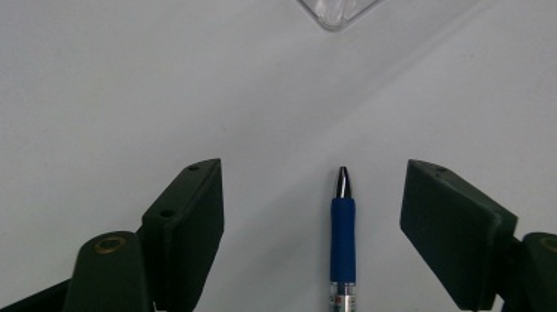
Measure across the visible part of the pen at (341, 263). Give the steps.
Actual size ≈ 1.1 cm
Opposite edges: (331, 263), (355, 263)
Size in the image = 355 - 331 = 24 px
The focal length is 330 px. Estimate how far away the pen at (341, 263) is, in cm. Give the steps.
Distance = focal length × actual size / size in the image = 330 × 1.1 / 24 = 15.1 cm
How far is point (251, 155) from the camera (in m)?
0.167
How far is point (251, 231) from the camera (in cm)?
15.9
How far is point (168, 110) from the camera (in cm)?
17.3
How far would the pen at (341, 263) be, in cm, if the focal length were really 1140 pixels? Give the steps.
Distance = focal length × actual size / size in the image = 1140 × 1.1 / 24 = 52.2 cm
